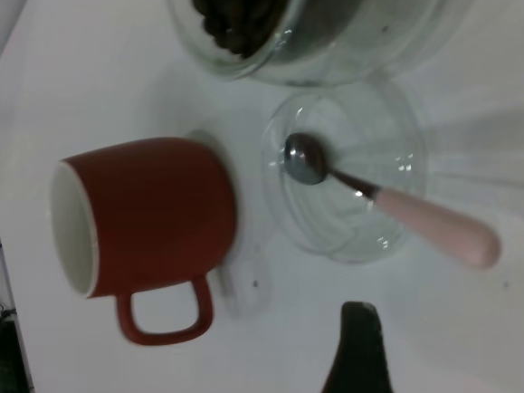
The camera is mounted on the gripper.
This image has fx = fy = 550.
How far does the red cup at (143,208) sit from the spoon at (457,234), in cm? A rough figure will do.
About 18 centimetres apart.
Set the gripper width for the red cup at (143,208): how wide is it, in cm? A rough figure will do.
Around 11 centimetres, I'd say.
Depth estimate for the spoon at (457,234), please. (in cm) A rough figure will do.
Roughly 17 centimetres from the viewpoint.
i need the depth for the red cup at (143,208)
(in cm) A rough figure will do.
Looks like 30 centimetres.
